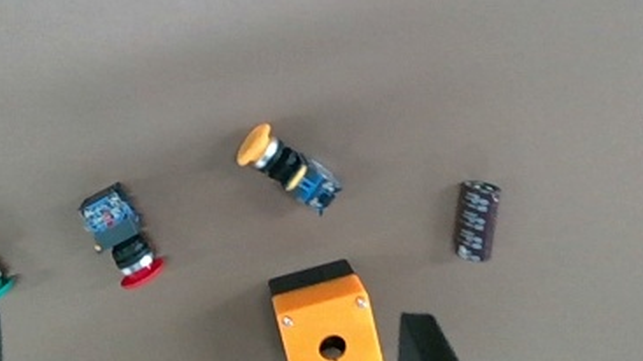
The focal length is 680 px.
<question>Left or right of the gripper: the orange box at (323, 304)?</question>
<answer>right</answer>
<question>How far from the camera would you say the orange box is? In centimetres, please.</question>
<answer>51.9 centimeters</answer>
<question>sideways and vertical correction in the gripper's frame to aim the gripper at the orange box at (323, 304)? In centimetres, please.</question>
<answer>right: 6.9 centimeters, then down: 15.0 centimeters</answer>
